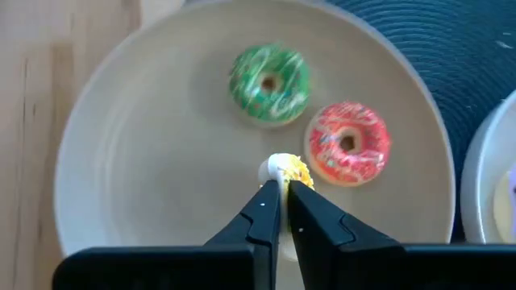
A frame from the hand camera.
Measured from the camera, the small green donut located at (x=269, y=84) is 6 inches away.
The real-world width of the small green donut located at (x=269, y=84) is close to 2 inches.
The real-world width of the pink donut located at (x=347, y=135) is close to 2 inches.
